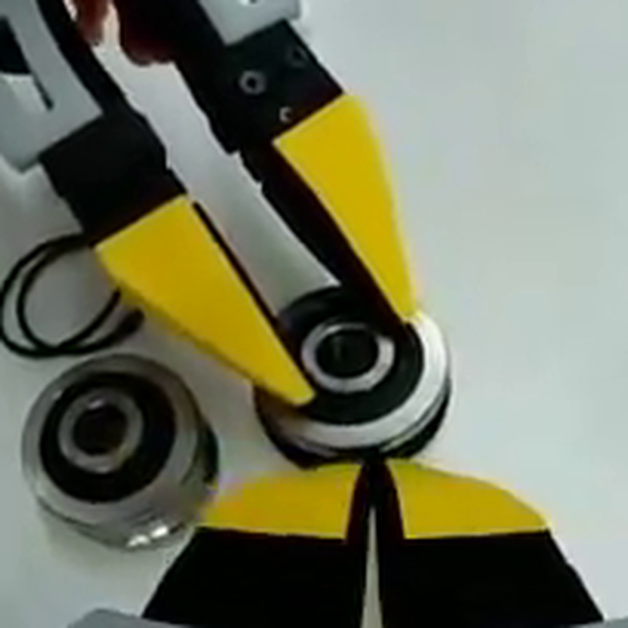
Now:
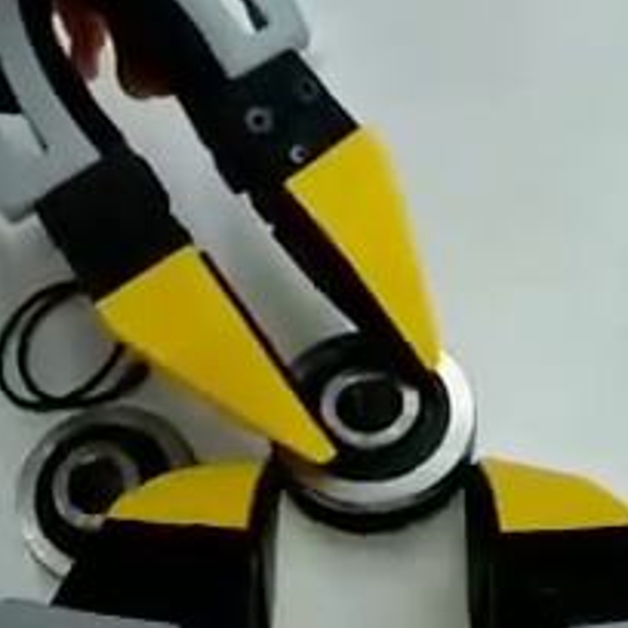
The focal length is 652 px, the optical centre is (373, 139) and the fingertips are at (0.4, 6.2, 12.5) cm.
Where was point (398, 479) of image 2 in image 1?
[370, 423]
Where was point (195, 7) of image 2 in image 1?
out of view
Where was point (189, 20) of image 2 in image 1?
out of view
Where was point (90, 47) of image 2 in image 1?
[95, 15]
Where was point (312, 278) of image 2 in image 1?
[297, 234]
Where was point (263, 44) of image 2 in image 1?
[257, 14]
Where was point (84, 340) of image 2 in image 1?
[82, 289]
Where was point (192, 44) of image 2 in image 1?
[191, 13]
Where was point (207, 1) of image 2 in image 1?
out of view
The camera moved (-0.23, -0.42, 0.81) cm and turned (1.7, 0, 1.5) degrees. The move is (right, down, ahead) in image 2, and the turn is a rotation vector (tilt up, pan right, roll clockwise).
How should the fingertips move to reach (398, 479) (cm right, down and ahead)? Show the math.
In image 1: (370, 423)
Lens distortion: too large to triangulate
Estimated depth ≈ 11.0 cm
Right of the camera ≈ 0.5 cm
Down from the camera ≈ 6.3 cm
Offset = (right, down, depth) - fingertips = (0.5, 6.3, 11.0) - (0.4, 6.2, 12.5) = (0.1, 0.1, -1.5) cm
Between the fingers? yes
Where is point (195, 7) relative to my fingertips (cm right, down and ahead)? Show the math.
In image 1: out of view, so can't triangulate
Estimated depth ≈ 13.1 cm
Right of the camera ≈ -3.7 cm
Down from the camera ≈ -2.8 cm
Offset = (right, down, depth) - fingertips = (-3.7, -2.8, 13.1) - (0.4, 6.2, 12.5) = (-4.1, -9.0, 0.6) cm
Between the fingers? no
